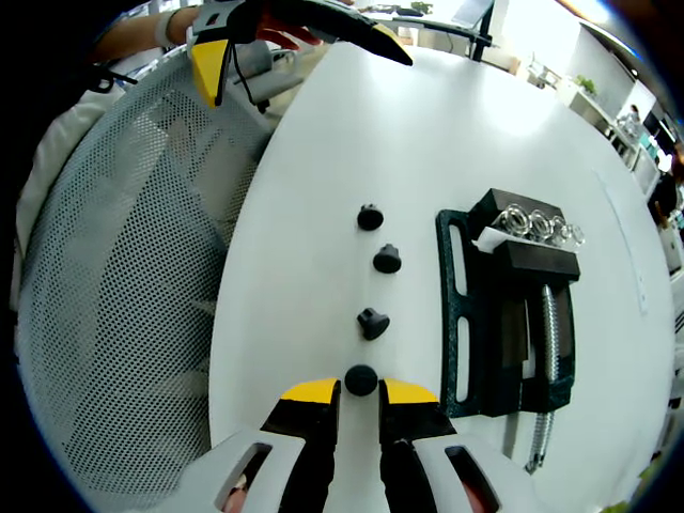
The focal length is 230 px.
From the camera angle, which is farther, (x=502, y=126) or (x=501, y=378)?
(x=502, y=126)

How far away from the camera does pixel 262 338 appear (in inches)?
5.44

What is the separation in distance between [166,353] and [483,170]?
1.097ft

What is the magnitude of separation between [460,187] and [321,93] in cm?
22.9

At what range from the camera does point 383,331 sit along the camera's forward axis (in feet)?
0.43

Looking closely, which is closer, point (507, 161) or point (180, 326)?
point (180, 326)

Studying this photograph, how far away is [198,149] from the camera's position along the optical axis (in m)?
0.16

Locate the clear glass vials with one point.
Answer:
(530,223)

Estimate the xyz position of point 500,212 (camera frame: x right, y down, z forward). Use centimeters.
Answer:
(9.5, -3.8, 12.0)

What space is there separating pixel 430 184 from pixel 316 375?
0.566 feet

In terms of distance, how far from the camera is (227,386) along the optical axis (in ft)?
0.41

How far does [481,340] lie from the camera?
127 mm

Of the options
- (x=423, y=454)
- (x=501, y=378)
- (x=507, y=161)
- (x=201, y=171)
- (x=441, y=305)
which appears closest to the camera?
(x=423, y=454)

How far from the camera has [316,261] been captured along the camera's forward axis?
155mm

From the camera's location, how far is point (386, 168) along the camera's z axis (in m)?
0.18

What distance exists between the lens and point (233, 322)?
142mm

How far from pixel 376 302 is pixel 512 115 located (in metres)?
0.39

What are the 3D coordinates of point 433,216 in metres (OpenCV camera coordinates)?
(0.063, -0.043, 0.166)
